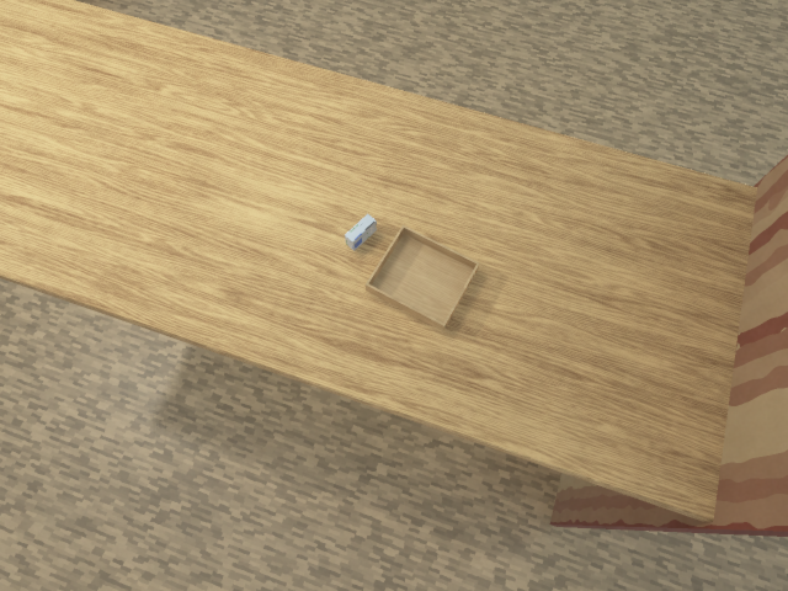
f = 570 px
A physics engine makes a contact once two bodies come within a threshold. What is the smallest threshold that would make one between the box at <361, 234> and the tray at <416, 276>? 0.039 m
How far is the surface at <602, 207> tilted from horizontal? 0 deg
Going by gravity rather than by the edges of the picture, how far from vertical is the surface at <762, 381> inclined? 0 deg
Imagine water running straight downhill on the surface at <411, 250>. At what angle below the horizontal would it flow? 0 deg
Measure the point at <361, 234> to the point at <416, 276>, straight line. 0.110 m
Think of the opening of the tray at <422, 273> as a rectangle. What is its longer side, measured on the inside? 0.131 m
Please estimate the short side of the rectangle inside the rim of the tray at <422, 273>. 0.113 m
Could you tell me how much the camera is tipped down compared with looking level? 69 deg
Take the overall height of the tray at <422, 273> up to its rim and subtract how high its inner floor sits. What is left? 0.022 m
